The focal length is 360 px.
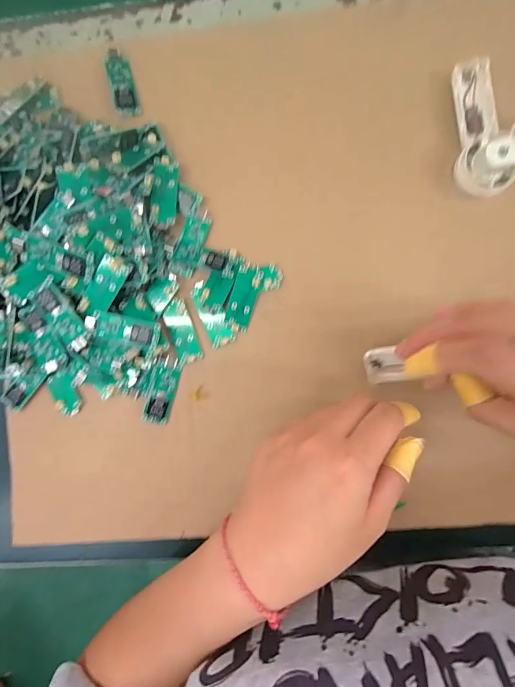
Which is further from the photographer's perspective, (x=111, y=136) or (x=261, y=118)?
(x=261, y=118)

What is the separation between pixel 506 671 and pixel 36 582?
4.071ft

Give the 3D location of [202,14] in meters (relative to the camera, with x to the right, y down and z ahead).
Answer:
(-0.044, -0.264, 0.285)

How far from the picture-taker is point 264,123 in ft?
0.953

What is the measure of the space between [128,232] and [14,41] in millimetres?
209

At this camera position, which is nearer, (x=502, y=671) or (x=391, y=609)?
(x=502, y=671)

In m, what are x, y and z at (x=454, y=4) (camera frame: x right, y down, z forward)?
(0.150, -0.258, 0.271)

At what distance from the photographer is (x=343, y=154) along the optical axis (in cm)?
29.2

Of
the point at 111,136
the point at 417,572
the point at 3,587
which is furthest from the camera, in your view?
the point at 3,587

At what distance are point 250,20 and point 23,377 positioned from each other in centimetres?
33.4

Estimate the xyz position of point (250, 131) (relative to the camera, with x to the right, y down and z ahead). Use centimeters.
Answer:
(-0.5, -17.3, 29.1)

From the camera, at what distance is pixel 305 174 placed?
0.982 ft

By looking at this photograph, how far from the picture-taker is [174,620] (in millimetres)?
221

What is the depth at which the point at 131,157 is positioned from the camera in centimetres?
26.0

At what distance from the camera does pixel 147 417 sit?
27.2cm

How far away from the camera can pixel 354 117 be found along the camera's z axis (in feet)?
0.933

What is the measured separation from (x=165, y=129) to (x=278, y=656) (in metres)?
0.353

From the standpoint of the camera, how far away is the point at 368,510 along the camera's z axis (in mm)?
182

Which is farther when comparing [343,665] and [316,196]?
[316,196]

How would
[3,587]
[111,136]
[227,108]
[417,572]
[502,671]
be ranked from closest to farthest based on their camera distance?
[502,671] < [417,572] < [111,136] < [227,108] < [3,587]

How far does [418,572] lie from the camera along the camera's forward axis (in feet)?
0.747

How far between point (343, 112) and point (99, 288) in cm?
23.5

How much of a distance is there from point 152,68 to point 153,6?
6.0 centimetres
